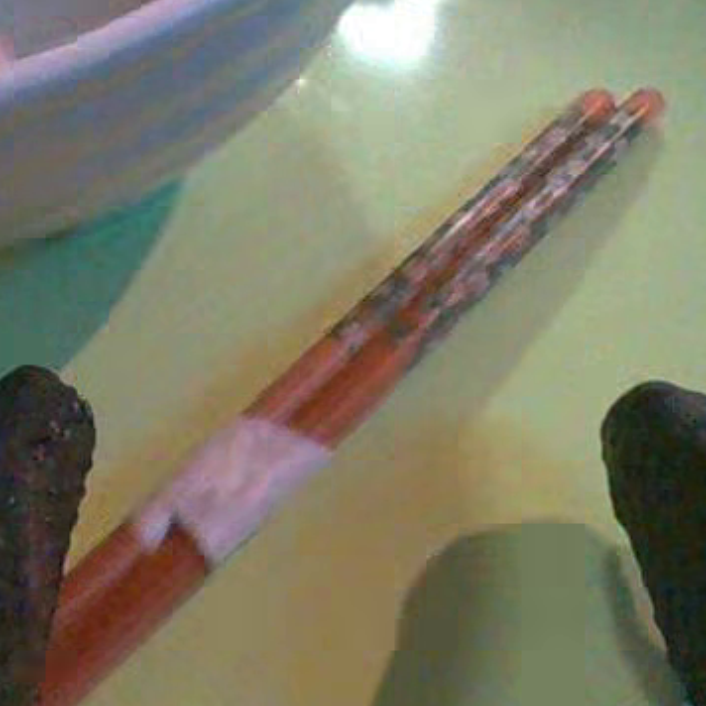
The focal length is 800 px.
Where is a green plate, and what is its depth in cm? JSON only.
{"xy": [419, 663], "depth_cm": 10.4}
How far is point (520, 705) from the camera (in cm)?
9.8
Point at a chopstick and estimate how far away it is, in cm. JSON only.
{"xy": [151, 564], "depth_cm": 10.5}
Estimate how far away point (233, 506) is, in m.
0.11
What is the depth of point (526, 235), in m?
0.13
